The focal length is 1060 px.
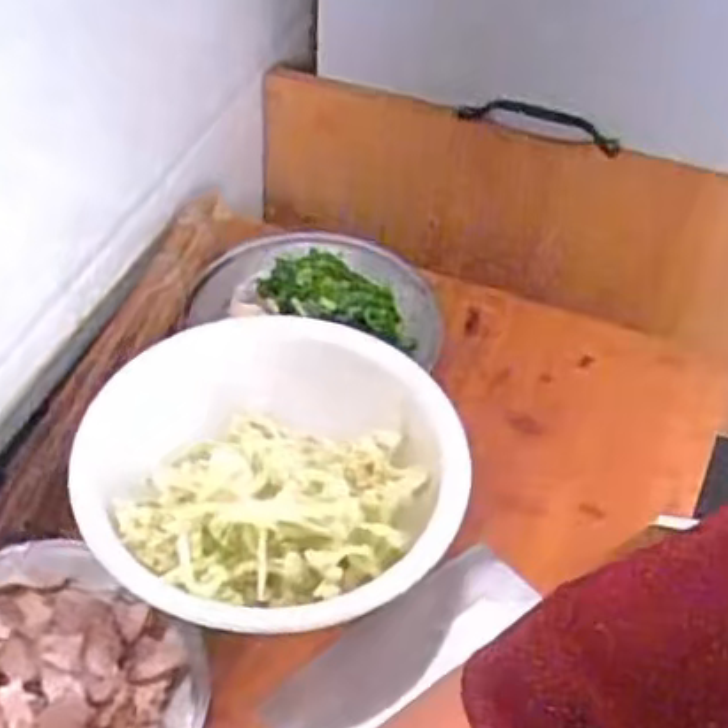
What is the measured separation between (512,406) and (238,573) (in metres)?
0.283

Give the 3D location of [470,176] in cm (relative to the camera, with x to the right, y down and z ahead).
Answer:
(9.9, -17.6, 103.9)

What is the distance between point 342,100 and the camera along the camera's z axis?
3.416ft

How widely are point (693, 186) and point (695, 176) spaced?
1.1cm

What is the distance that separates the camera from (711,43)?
1.072 metres

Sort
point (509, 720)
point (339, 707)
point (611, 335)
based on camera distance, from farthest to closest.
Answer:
point (611, 335)
point (339, 707)
point (509, 720)

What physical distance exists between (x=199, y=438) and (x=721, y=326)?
0.500m

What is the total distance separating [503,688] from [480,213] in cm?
76.3

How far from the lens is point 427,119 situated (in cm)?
101.5

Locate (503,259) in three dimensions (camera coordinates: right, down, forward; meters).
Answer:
(0.135, -0.100, 1.064)

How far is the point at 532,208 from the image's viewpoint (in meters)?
1.002

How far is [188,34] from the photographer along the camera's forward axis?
0.988 meters

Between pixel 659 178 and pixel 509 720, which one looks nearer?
pixel 509 720

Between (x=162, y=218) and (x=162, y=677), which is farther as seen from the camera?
(x=162, y=218)

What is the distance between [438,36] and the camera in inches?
44.05

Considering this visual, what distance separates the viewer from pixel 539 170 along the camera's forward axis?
0.977 meters

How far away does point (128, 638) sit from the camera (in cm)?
64.3

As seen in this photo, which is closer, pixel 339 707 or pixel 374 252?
pixel 339 707

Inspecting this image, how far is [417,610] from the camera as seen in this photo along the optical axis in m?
0.684

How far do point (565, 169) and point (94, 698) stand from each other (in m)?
0.603

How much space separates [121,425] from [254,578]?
18.3cm

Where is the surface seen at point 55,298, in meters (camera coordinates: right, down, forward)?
(-0.239, -0.051, 0.812)

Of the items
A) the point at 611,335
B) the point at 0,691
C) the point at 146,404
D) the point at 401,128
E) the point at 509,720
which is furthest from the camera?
the point at 401,128
